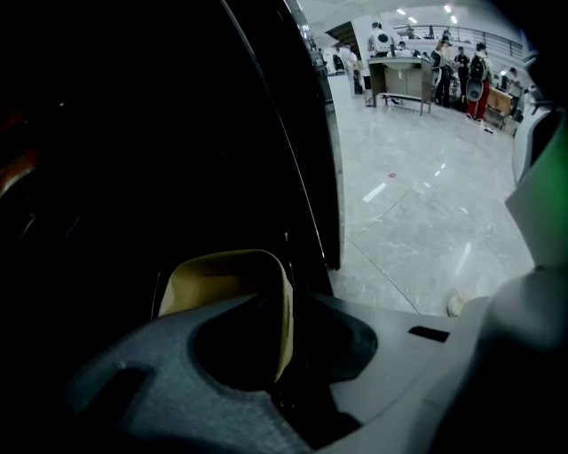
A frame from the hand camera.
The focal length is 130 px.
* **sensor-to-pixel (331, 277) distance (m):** 0.373
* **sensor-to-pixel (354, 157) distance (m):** 0.703
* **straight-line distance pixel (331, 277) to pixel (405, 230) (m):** 0.309
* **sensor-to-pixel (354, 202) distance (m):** 0.509
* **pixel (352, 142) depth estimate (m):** 0.827
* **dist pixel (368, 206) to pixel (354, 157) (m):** 0.416
